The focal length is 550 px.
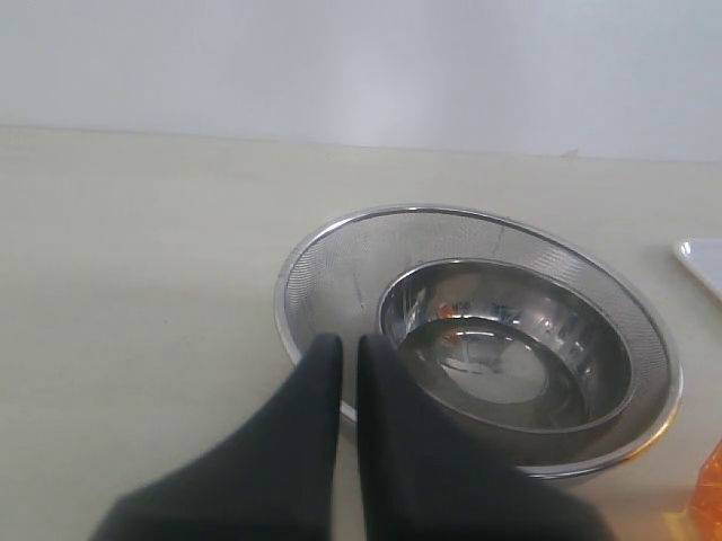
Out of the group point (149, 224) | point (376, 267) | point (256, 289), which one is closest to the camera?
point (376, 267)

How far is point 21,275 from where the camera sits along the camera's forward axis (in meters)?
0.419

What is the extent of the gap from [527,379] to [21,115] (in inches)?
24.59

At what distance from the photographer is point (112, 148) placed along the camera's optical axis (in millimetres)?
622

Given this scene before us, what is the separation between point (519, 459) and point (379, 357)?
175 mm

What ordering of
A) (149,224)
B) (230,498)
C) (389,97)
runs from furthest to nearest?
(389,97) → (149,224) → (230,498)

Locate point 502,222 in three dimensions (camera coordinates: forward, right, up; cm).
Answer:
(40.2, 10.4, 1.7)

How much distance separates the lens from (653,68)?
0.658m

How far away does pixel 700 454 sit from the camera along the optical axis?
33.5 cm

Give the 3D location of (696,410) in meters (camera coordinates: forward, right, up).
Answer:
(0.366, 0.220, -0.108)

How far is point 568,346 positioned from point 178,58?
1.655ft

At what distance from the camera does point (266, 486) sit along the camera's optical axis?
0.060 meters

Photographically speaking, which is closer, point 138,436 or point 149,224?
point 138,436

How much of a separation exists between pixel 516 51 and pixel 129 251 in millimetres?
466

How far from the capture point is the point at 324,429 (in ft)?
0.257

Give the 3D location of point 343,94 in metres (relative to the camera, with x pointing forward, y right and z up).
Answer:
(0.652, -0.018, 0.178)

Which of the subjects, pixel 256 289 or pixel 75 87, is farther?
pixel 75 87

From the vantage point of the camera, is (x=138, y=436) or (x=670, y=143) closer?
(x=138, y=436)

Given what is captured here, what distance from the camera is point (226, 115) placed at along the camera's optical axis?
65.9 cm

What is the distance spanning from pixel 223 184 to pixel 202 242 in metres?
0.114

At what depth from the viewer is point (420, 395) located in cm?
8.8

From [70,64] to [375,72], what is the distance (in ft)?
1.099

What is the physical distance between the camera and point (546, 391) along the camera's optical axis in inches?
12.24
